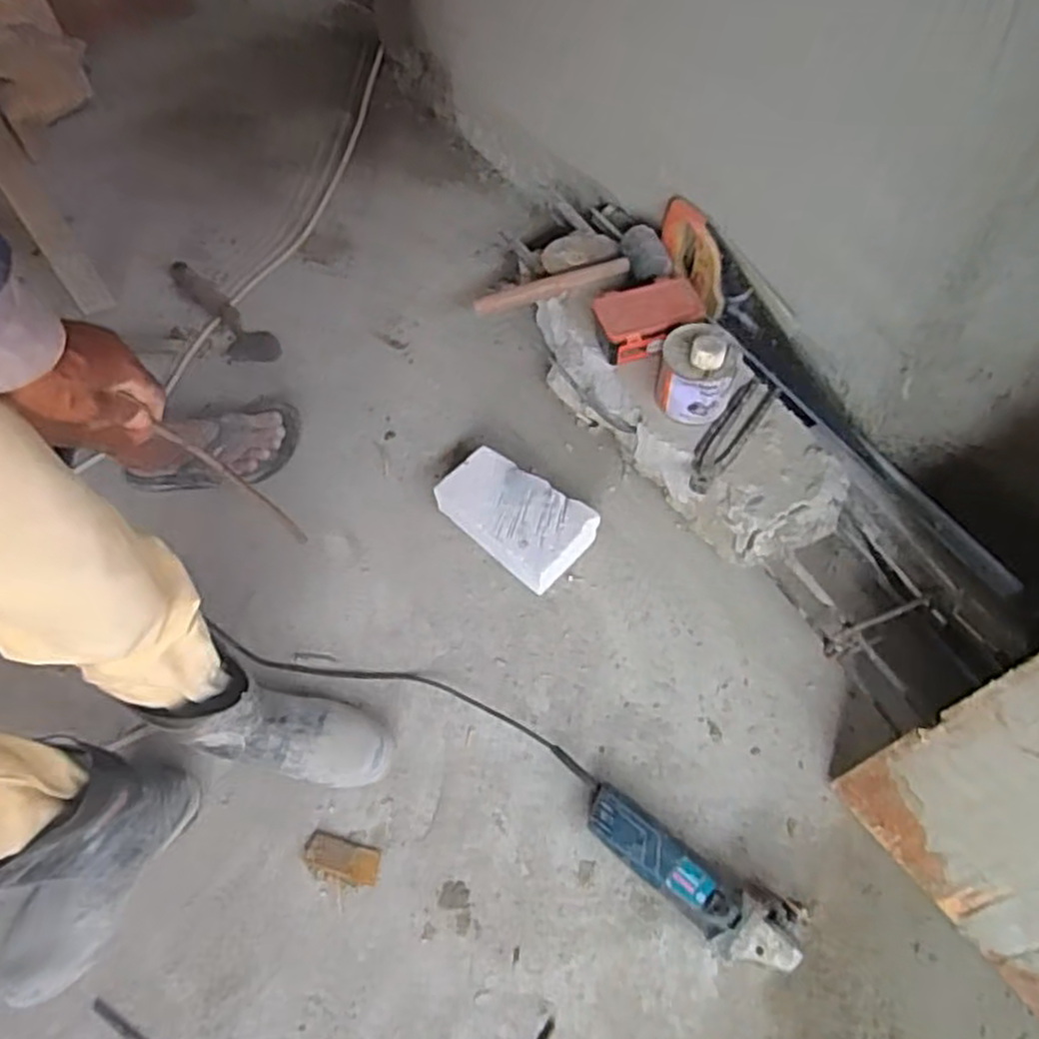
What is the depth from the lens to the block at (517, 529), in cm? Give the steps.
Opposite edges: (459, 463), (575, 563)
Physical size parallel to the image plane ≈ 21.5 cm
Size in the image = √((575 − 459)² + (563 − 463)²) = 153 px
Focal length ≈ 760 px
Depth = focal length × physical size / size in the image = 760 × 21.5 / 153 = 106.8 cm
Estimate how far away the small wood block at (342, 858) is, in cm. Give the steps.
Opposite edges: (304, 847), (379, 872)
Physical size parallel to the image plane ≈ 9.2 cm
Size in the image = √((379 − 304)² + (872 − 847)²) = 79 px
Depth = focal length × physical size / size in the image = 760 × 9.2 / 79 = 88.5 cm
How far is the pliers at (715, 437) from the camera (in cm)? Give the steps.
Opposite edges: (769, 381), (690, 488)
Physical size parallel to the image plane ≈ 17.7 cm
Size in the image = √((769 − 690)² + (488 − 381)²) = 133 px
Depth = focal length × physical size / size in the image = 760 × 17.7 / 133 = 101.1 cm
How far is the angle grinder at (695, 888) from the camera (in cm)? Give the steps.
Opposite edges: (587, 820), (802, 959)
Physical size parallel to the image plane ≈ 28.6 cm
Size in the image = √((802 − 587)² + (959 − 820)²) = 256 px
Depth = focal length × physical size / size in the image = 760 × 28.6 / 256 = 84.9 cm
